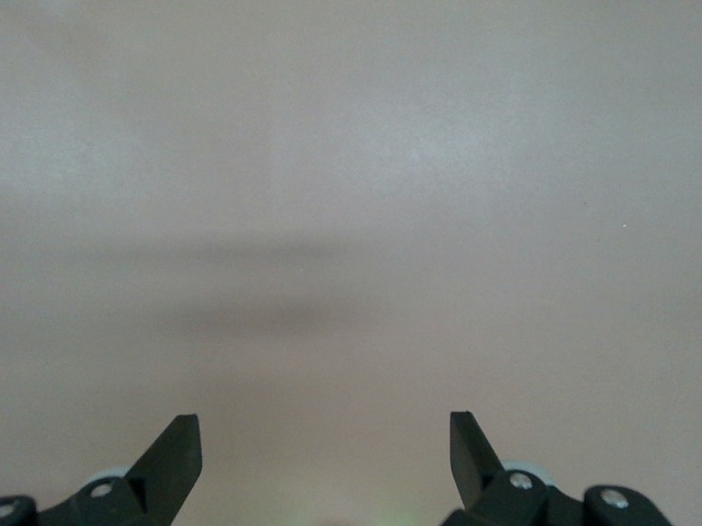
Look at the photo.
Camera-to-pixel (240, 345) range?
1: 263.5cm
2: 64.9cm
3: 130.7cm
Answer: 2: 64.9cm
Could you estimate how far pixel (332, 192) is from the camera?
1: 60.3cm
2: 27.9cm
Answer: 1: 60.3cm
ok so pixel (625, 510) and pixel (225, 152), which one is further away from the camera in this shot
1: pixel (225, 152)
2: pixel (625, 510)
Answer: 1: pixel (225, 152)
So how far is pixel (332, 192) from pixel (225, 152)?
1: 30.6cm
2: 16.1cm
3: 58.2cm
4: 8.5cm
Answer: 2: 16.1cm
What depth does the camera see pixel (90, 149) at?
1: 17.8cm
2: 110.1cm
3: 60.0cm
4: 32.7cm
Answer: 3: 60.0cm
